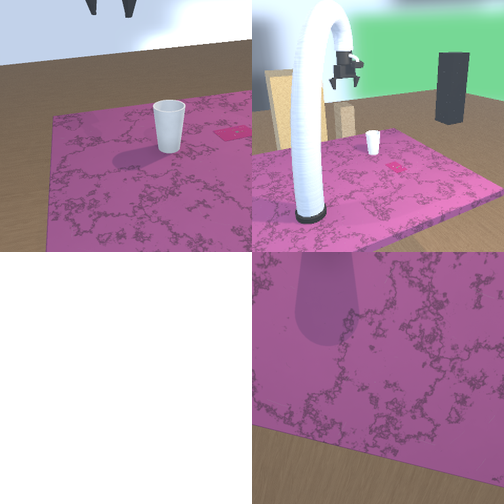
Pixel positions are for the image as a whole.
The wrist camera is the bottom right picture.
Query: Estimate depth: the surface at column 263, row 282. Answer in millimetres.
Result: 358 mm
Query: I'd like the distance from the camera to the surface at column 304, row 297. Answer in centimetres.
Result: 36.6 cm
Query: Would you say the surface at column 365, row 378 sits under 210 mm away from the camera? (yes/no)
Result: no
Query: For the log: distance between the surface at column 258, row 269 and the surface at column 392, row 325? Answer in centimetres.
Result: 16.5 cm
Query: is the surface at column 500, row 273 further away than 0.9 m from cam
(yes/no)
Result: no
